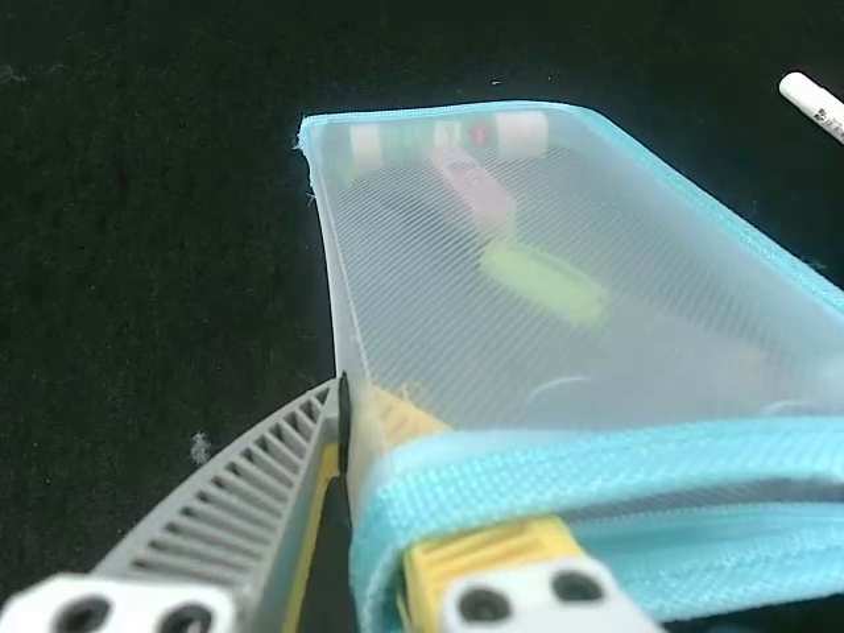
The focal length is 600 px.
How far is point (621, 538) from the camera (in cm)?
10.8
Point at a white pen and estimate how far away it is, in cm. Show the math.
Location: (815, 102)
Edge pixels: (808, 117), (827, 92)
Apparent span = sqrt((827 - 808)^2 + (117 - 92)^2) = 31 px
Real span ≈ 1.5 cm
Distance = focal length * real span / apparent span = 600 * 1.5 / 31 = 29.0 cm
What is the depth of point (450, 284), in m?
0.212
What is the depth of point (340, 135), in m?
0.276
